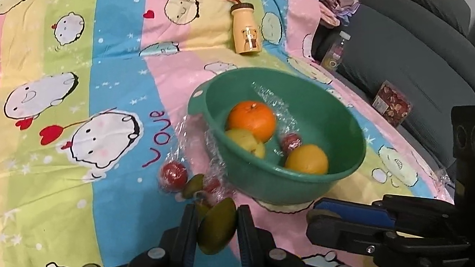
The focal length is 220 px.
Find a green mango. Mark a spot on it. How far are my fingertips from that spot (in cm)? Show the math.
Where the fingertips would meet: at (219, 213), depth ≈ 13.1 cm
Green mango: at (216, 230), depth ≈ 10.6 cm
Ahead = object depth - fingertip depth = 10.6 - 13.1 = -2.5 cm
Right of the fingertips ≈ -0.2 cm
Down from the fingertips ≈ 0.2 cm
Straight-line distance = sqrt(ahead^2 + right^2 + down^2) = sqrt((-2.5)^2 + (-0.2)^2 + 0.2^2) = 2.5 cm
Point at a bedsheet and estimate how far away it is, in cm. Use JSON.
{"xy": [75, 79], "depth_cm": 34.8}
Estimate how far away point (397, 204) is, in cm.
12.3
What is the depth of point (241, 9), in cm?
47.9
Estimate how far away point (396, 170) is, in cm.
34.3
